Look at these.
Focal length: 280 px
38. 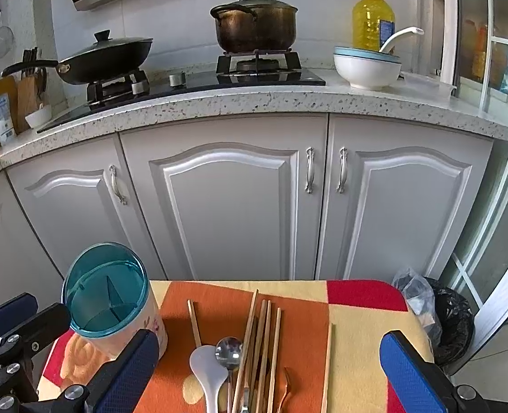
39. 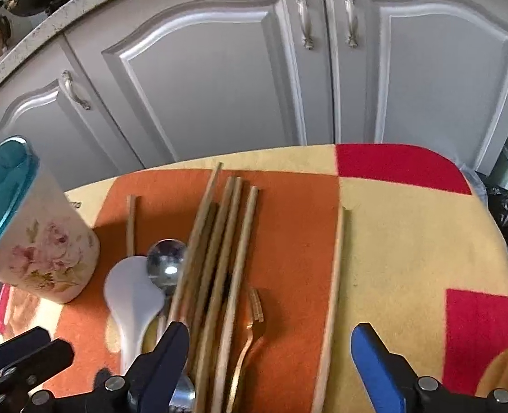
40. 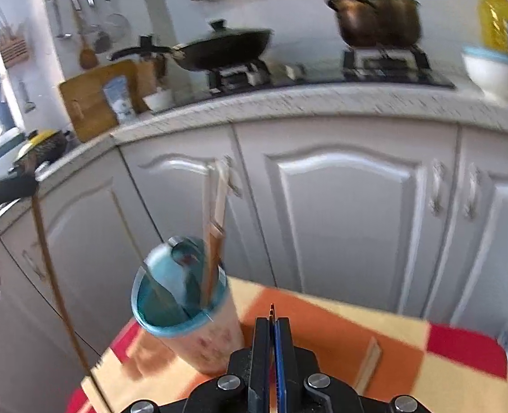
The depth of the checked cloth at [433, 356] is 251 mm.
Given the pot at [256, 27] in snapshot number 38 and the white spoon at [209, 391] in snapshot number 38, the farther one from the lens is the pot.
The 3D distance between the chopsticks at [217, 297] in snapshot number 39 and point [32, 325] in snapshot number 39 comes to 237 mm.
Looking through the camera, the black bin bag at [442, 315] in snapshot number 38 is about 636 mm away.
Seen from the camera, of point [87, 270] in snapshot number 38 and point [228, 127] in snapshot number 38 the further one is point [228, 127] in snapshot number 38.
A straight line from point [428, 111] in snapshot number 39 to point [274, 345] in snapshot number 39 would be 530 mm long.
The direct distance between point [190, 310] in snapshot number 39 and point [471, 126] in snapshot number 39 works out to 639 mm.
